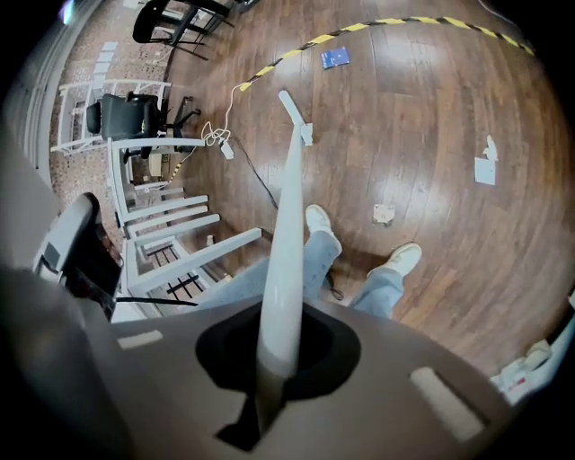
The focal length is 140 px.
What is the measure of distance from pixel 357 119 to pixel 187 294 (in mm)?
2556

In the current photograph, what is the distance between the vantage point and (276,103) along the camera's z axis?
1.809 feet

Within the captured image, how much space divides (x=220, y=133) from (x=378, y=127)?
3.267 ft

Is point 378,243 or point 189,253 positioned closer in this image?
point 378,243

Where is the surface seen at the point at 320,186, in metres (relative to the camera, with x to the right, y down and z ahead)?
(0.158, -0.180, 0.578)

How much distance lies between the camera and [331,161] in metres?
0.514

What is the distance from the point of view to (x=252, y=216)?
2.912ft

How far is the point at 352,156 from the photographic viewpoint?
464 mm

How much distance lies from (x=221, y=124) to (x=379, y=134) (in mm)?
1008

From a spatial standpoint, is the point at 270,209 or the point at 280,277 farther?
the point at 270,209

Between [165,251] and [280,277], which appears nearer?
[280,277]

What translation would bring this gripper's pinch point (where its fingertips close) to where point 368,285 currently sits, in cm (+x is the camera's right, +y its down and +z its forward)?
(31.2, 15.9, 31.8)

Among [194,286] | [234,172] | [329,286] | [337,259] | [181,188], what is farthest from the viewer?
[194,286]

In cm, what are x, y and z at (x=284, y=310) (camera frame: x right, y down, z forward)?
(0.0, 5.3, 7.8)

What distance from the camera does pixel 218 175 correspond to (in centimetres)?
98.1

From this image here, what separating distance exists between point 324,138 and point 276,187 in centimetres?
34.0

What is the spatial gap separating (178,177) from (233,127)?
4.717 feet

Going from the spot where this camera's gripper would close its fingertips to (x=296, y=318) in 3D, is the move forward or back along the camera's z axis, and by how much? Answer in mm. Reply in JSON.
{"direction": "back", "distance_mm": 30}

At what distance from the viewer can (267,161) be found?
693 mm

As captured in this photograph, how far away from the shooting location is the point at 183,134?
3.924 ft

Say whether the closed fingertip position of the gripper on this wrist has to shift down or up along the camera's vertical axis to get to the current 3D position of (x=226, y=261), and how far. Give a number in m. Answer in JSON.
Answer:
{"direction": "down", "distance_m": 0.310}

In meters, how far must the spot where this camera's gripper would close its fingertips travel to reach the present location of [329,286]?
0.707

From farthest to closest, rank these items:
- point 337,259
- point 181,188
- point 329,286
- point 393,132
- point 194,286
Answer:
point 194,286 → point 181,188 → point 329,286 → point 337,259 → point 393,132

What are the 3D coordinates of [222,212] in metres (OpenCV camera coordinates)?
(-0.529, -0.123, 1.090)

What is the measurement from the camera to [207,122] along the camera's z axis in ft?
2.907

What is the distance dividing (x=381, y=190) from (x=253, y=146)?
690mm

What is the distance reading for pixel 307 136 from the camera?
1.601ft
